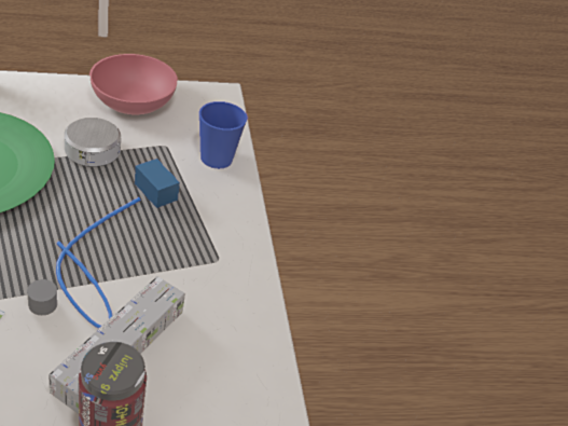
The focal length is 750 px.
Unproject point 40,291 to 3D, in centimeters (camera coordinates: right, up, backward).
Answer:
(-29.3, -9.5, -87.5)

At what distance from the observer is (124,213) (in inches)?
40.91

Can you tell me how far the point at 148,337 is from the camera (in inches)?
34.00

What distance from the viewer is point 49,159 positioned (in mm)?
1072

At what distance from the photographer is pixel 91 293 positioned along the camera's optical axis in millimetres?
922

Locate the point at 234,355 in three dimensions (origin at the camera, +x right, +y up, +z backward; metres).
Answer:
(-0.060, -0.172, -0.894)

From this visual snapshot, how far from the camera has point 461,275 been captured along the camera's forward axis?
218.2 cm

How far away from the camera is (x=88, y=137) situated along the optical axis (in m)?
1.093

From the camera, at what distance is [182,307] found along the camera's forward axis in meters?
0.919

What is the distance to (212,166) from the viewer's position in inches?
45.08

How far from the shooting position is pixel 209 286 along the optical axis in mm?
968
